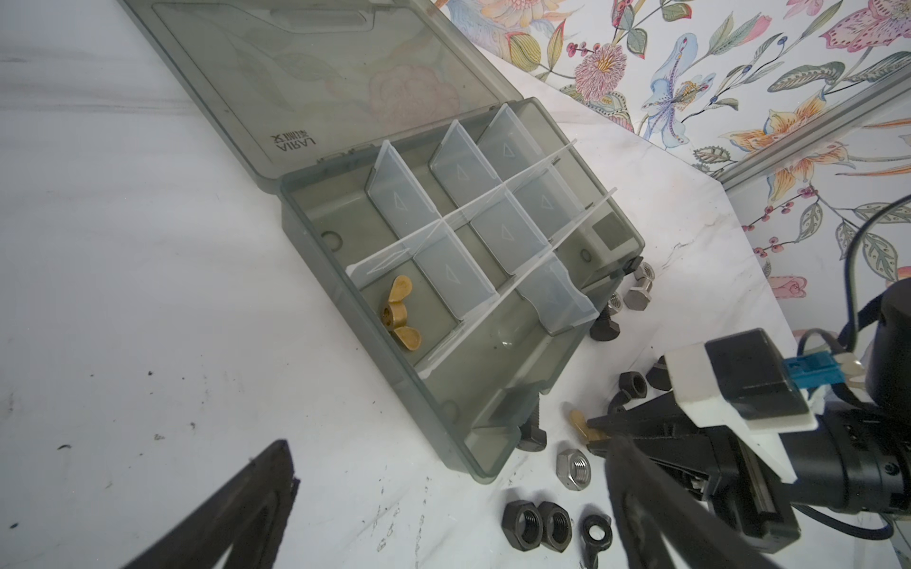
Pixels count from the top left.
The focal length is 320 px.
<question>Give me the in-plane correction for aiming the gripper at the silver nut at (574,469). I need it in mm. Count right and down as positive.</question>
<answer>(95, 144)</answer>
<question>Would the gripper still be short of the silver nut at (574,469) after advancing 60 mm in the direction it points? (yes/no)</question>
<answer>Yes.</answer>
